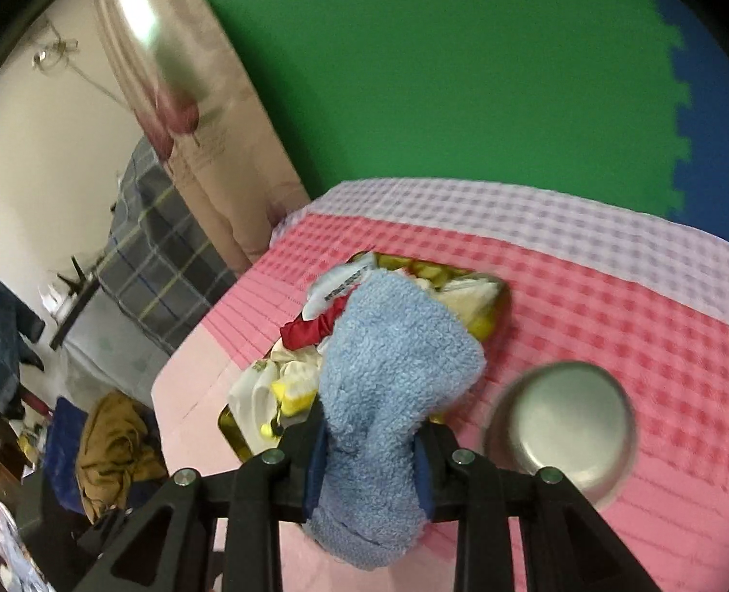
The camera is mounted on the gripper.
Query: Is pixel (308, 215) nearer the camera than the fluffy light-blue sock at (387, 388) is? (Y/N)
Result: N
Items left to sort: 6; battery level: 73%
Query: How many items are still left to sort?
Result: 6 items
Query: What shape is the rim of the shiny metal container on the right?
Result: Round
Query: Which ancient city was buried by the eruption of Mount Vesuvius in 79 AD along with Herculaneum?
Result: Pompeii was buried by that eruption along with Herculaneum.
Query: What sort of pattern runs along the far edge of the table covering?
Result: A checked, gingham-like pattern
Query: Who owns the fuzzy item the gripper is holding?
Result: The photo can't tell me that
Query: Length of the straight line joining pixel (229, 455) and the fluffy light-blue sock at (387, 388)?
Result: 26.7 cm
